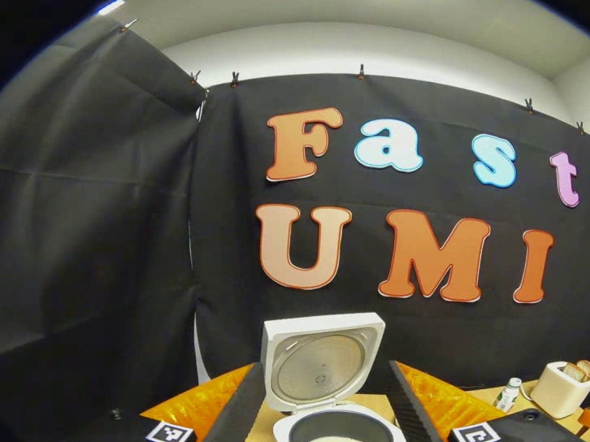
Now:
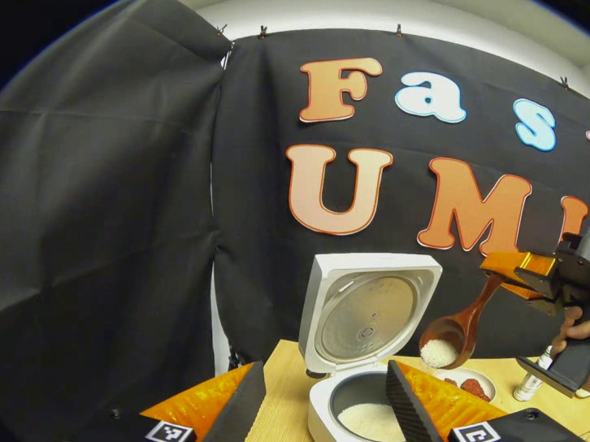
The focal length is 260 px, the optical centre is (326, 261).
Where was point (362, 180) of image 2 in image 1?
[324, 238]
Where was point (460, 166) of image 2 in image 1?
[416, 216]
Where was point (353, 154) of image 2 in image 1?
[315, 213]
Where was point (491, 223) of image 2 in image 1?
[450, 268]
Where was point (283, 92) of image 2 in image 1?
[252, 147]
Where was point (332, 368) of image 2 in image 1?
[293, 407]
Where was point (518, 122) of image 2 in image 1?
[477, 161]
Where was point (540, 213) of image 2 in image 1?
[501, 252]
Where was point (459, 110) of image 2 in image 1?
[416, 157]
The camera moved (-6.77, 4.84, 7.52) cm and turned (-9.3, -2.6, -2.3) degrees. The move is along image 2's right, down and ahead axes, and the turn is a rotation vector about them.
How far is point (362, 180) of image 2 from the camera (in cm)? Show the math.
Same point in image 1: (324, 238)
Lens distortion: too large to triangulate
Depth by eye: about 73.4 cm
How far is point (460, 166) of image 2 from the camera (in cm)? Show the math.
Same point in image 1: (416, 216)
Lens distortion: too large to triangulate
Depth by eye: about 65.7 cm
